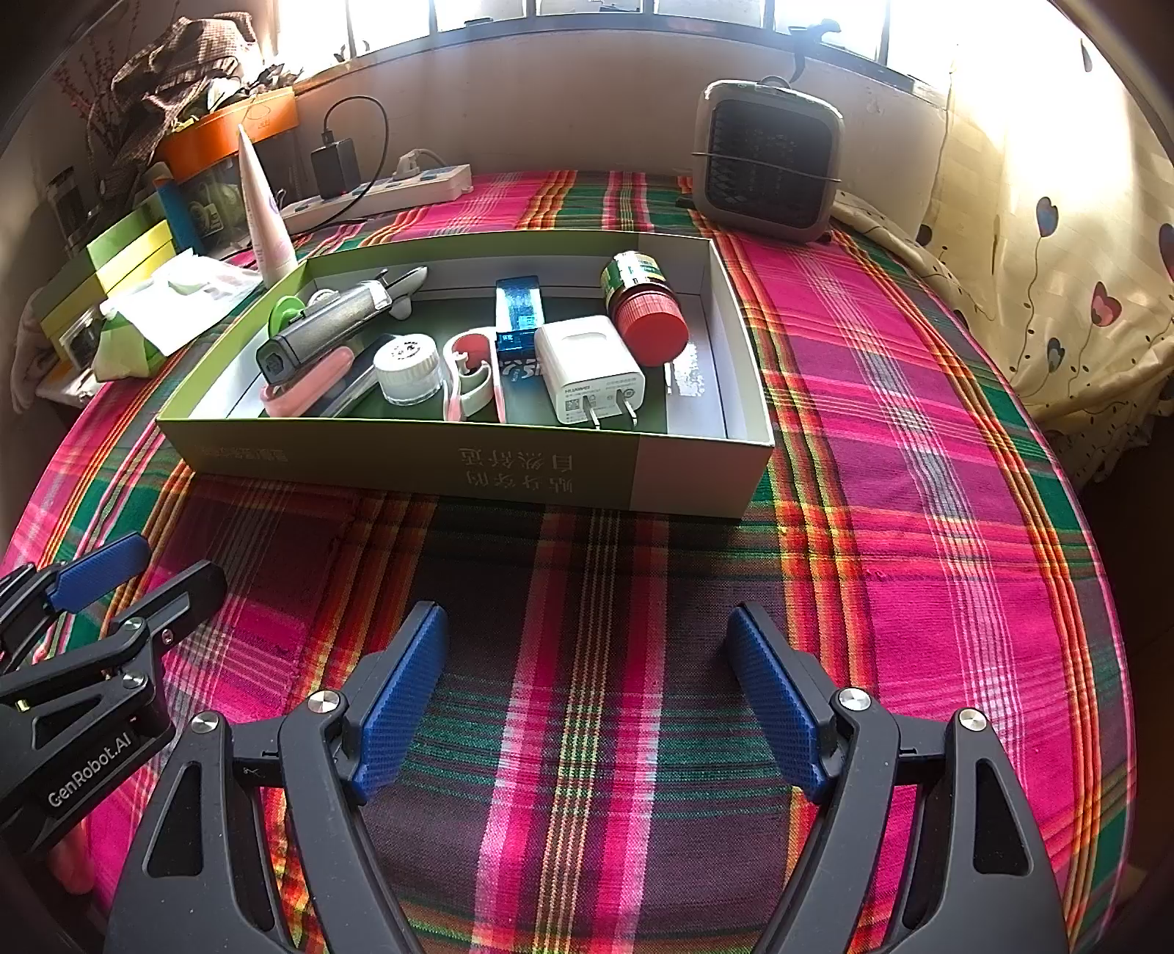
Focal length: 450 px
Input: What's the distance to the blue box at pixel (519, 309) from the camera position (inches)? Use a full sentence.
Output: The estimated depth of the blue box at pixel (519, 309) from the camera is 7.4 inches.
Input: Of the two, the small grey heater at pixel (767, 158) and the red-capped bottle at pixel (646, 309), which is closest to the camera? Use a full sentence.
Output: Of the small grey heater at pixel (767, 158) and the red-capped bottle at pixel (646, 309), the camera is closer to the red-capped bottle.
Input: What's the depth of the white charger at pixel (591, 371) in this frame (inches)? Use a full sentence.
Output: The camera is separated from the white charger at pixel (591, 371) by 6.0 inches.
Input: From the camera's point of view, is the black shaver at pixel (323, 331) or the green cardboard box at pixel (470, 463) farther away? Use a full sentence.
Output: Between the green cardboard box at pixel (470, 463) and the black shaver at pixel (323, 331), the one lying at greater depth is the black shaver.
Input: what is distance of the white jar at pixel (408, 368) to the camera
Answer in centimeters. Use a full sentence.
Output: From the viewpoint of this photo, the white jar at pixel (408, 368) is 16.0 centimeters away.
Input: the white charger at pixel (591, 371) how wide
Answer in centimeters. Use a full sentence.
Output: Width-wise, the white charger at pixel (591, 371) comes in at 3.3 centimeters.
